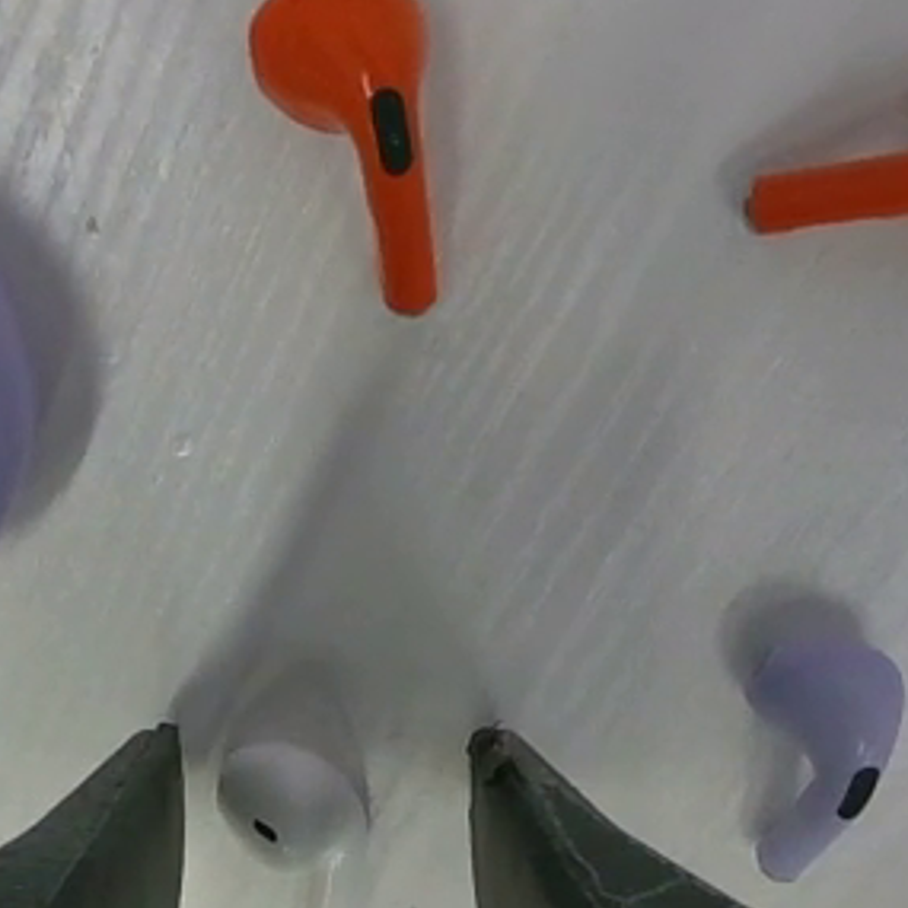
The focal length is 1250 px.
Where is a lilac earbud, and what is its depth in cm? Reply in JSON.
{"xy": [833, 696], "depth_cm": 13.6}
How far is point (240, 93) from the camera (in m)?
0.123
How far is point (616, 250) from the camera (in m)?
0.127
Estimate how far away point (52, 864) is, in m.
0.099
